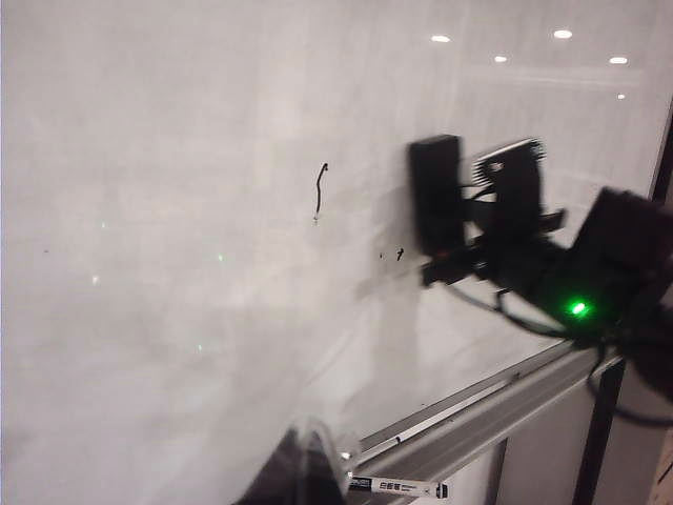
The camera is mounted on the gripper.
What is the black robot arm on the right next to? A whiteboard
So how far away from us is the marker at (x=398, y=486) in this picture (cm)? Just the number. 52.9
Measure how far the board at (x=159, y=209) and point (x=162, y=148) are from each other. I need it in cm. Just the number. 4.3
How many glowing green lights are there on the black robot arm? One
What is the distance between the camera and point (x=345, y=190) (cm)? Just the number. 44.8
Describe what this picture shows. A blurry black robot arm with a green light reaches toward a whiteboard that has a few small black marks, with a marker pen near the gripper at the bottom.
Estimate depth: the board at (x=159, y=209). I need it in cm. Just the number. 33.8
